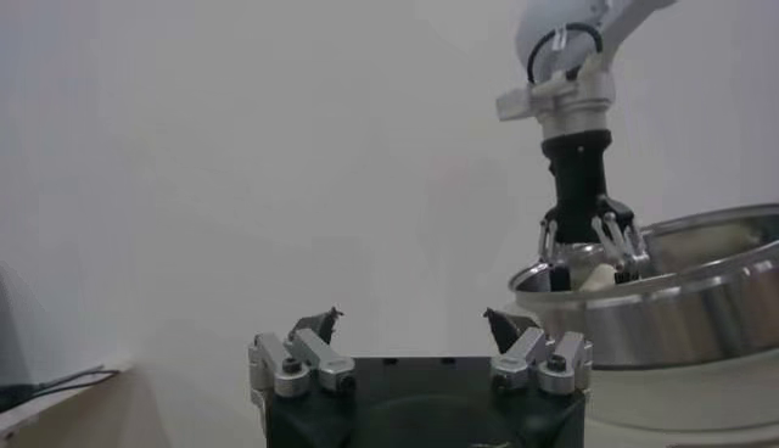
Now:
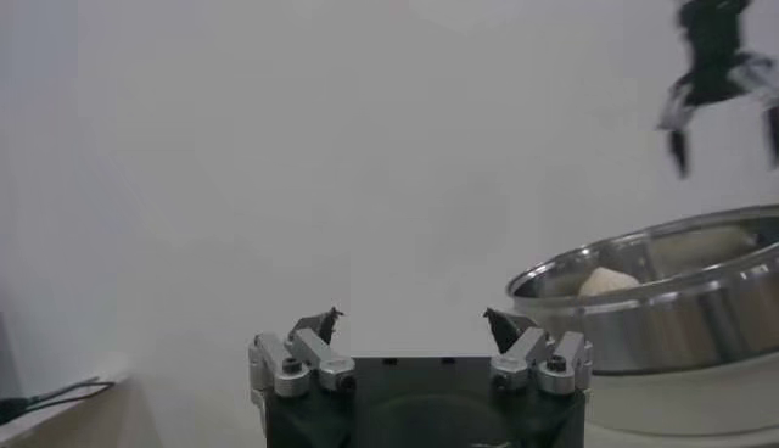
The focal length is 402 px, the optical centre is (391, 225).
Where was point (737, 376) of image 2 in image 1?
[738, 372]
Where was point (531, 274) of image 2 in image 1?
[533, 270]
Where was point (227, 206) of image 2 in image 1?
[231, 198]
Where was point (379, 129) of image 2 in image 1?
[384, 123]
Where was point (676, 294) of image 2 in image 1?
[678, 289]
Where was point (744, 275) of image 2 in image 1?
[747, 271]
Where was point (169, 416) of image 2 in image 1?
[173, 406]
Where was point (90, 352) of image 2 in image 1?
[96, 341]
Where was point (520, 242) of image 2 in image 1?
[523, 238]
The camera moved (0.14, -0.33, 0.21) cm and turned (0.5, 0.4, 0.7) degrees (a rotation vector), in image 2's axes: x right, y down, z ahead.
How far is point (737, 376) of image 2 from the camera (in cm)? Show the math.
In image 1: (738, 372)
Lens distortion: small
With the camera's turn undone = (738, 372) rotated by (-0.5, -0.4, -0.7) degrees = (736, 371)
Shift in y = 371 − 376 = -5 px, too small to triangulate
Depth by eye ≈ 28.8 cm
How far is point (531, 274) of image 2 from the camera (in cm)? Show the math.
In image 1: (533, 270)
Lens distortion: small
With the camera's turn undone = (533, 270) rotated by (-0.5, -0.4, -0.7) degrees = (531, 272)
Shift in y = 272 − 274 = -2 px, too small to triangulate
Depth by eye ≈ 52.2 cm
